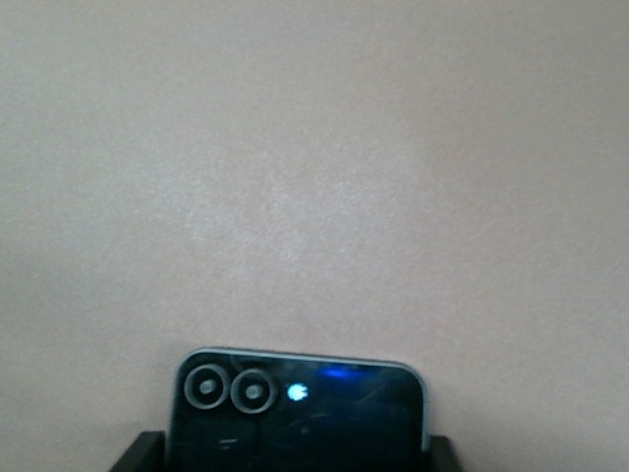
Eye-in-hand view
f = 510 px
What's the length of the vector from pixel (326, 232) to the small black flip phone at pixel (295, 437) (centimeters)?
I'd say 6.3 cm.
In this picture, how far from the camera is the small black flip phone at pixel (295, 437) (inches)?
It's roughly 5.6 in from the lens.
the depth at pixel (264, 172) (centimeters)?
Roughly 16.8 cm.
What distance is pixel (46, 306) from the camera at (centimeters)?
That's 16.5 cm.
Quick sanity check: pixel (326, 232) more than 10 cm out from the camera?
yes
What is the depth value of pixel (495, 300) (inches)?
Approximately 6.0 in.
